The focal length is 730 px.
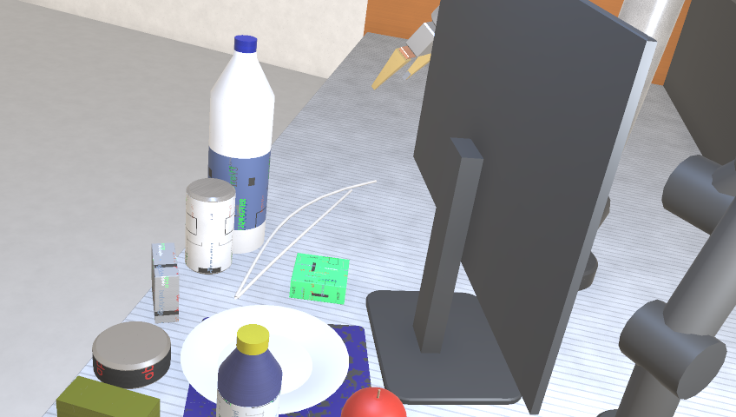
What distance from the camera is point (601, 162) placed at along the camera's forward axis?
0.54 metres

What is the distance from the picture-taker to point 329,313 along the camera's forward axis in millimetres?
984

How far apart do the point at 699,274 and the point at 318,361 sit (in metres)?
0.43

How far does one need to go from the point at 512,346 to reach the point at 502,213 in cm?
13.3

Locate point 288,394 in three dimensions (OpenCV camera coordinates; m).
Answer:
(-0.089, 0.210, 0.824)

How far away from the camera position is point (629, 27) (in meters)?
0.52

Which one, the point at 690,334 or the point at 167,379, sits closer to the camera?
the point at 690,334

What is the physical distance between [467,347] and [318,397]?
0.23 metres

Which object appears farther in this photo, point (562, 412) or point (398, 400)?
point (562, 412)

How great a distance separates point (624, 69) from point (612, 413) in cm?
46.3

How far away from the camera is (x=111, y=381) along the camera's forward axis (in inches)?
31.59

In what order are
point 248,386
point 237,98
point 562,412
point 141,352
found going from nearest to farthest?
point 248,386 → point 141,352 → point 562,412 → point 237,98

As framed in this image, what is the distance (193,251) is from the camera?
1.01 metres

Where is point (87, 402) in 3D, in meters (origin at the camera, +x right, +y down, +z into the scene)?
(-0.285, 0.197, 0.744)

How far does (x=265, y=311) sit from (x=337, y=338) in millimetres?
103

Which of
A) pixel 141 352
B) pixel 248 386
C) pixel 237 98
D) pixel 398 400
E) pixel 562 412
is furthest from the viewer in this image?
pixel 237 98

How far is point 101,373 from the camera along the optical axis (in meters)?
0.80

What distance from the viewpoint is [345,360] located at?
873 mm

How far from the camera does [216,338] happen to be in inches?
34.97

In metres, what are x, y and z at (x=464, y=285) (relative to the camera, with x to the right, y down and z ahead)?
(0.144, 0.114, 1.088)

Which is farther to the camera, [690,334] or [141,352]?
[141,352]

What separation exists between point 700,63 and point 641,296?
1.00 metres

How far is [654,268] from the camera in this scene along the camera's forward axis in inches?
47.65
